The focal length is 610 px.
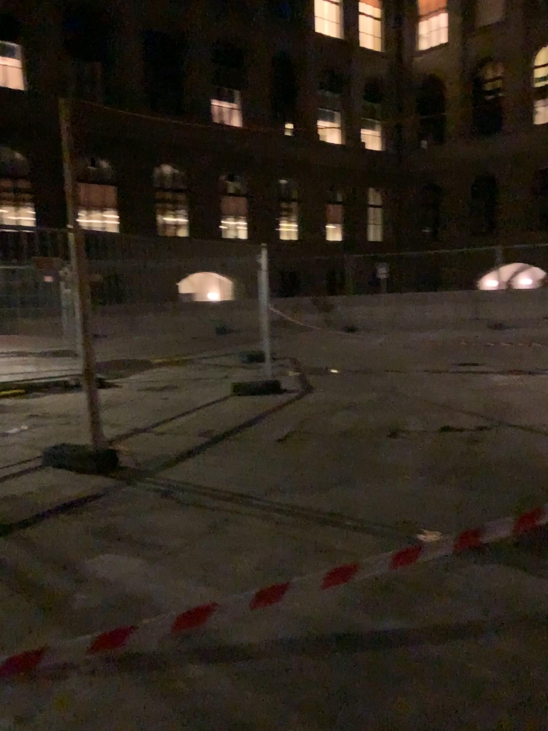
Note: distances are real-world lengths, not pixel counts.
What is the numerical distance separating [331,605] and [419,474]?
73.1 inches

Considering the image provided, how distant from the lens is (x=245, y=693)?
2.13 meters

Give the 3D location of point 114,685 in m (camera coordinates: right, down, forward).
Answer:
(-0.58, 1.20, 2.23)

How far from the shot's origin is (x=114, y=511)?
396 cm

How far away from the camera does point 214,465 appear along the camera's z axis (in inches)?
192

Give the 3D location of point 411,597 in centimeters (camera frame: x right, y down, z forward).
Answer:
(63, 108, 275)

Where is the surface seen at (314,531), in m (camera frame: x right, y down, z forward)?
(0.24, 1.01, 3.55)

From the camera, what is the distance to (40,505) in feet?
13.4

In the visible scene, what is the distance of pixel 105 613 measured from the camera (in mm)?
2725

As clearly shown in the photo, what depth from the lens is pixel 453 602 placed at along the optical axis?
269cm

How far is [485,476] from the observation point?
4266mm

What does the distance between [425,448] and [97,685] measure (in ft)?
10.9

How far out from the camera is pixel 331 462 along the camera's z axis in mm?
4781

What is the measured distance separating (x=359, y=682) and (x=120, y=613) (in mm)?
1138

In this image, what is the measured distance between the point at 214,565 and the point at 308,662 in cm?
97

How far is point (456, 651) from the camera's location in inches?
91.5

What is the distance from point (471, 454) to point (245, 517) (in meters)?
1.97
